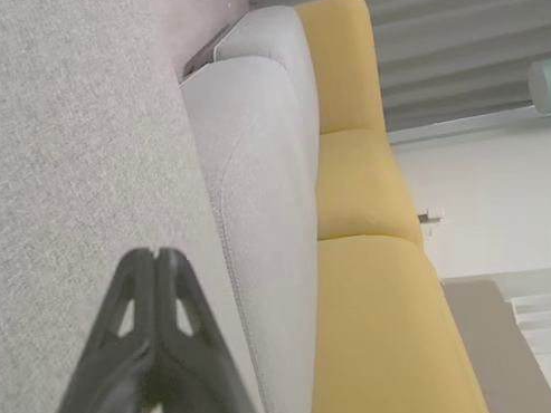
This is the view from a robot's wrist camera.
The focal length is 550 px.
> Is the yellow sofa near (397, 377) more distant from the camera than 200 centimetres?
no
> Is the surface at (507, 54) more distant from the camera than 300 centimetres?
yes
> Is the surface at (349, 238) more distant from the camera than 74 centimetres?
yes
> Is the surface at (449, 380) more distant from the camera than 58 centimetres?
yes
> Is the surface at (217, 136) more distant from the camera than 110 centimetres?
no
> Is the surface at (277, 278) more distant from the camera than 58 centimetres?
yes
